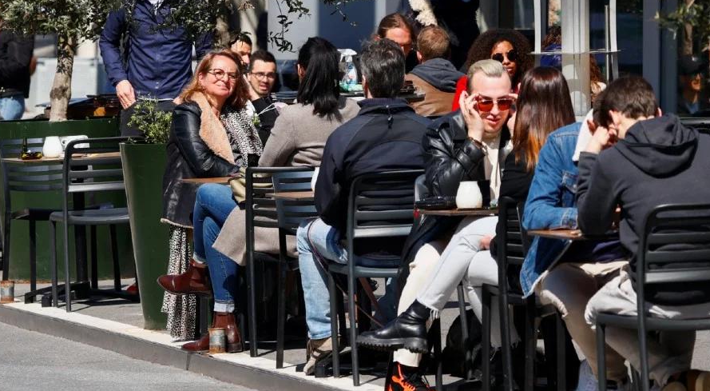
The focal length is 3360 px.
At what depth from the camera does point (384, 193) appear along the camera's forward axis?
15525 millimetres

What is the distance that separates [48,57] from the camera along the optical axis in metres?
71.1

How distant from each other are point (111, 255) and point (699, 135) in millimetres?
12137

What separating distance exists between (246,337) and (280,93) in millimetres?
9459

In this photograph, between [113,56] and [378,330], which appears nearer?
[378,330]

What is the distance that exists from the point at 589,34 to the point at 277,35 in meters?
4.26

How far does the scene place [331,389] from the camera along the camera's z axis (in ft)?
50.6

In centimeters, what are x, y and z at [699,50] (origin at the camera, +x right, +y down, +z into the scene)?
(124, -52, 1216)

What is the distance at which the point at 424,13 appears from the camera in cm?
2644

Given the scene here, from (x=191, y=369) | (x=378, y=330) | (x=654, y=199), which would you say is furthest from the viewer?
(x=191, y=369)

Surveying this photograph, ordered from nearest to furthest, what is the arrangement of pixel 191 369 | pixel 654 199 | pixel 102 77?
pixel 654 199
pixel 191 369
pixel 102 77

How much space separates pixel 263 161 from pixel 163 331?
8.66 ft

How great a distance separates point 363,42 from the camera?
19.7 metres

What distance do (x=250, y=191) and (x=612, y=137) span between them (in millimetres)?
4177

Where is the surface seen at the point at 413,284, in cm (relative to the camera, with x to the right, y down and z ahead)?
(25, 38, 1453)

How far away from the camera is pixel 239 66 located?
61.2ft

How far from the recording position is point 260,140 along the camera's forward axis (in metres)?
19.2

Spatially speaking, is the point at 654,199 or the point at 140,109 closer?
the point at 654,199

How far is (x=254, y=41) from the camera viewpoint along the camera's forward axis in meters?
36.8

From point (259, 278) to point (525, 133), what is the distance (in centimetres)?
449

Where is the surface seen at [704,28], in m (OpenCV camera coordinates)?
(1.10, -0.52, 10.56)

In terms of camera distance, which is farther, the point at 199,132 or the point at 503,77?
the point at 199,132

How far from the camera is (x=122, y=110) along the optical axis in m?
23.1
